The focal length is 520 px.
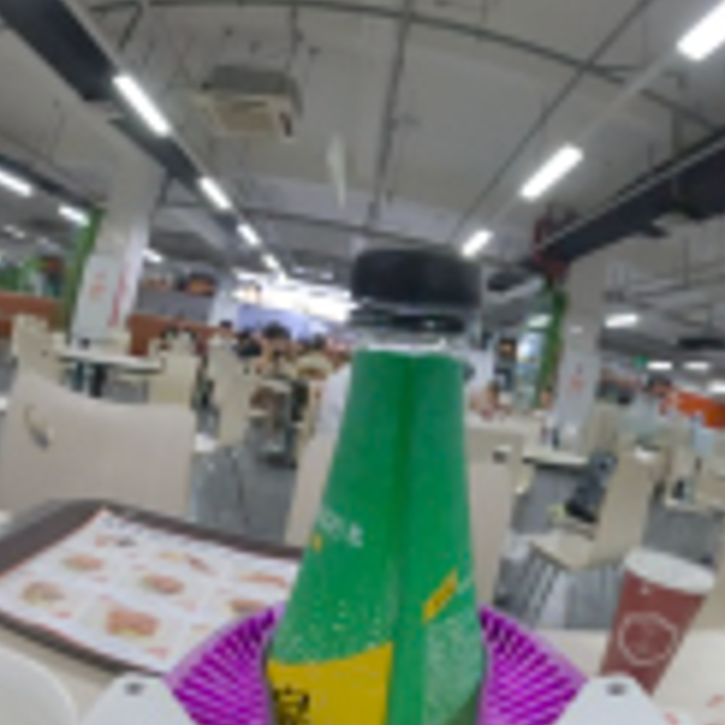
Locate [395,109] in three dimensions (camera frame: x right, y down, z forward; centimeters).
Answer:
(28.2, -237.8, 445.8)

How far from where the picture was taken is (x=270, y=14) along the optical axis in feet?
11.13

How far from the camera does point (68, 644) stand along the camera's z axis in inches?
10.62

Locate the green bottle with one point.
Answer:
[377,579]

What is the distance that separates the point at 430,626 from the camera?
0.09 meters

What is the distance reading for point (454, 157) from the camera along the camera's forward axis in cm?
511.6

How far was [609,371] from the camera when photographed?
21.748ft

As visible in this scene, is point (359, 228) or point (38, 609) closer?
point (38, 609)

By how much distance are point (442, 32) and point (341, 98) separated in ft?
4.86

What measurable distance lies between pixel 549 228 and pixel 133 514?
6.33m

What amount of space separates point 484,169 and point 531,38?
87.02 inches

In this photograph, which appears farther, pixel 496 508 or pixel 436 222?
pixel 436 222

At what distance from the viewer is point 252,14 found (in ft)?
11.19

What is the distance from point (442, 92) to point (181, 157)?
8.898ft

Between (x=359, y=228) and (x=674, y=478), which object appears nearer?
(x=674, y=478)

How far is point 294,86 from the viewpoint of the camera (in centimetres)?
374.6

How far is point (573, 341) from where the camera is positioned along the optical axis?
20.074 ft

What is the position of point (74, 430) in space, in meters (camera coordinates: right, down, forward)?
(-0.440, 0.095, 0.699)
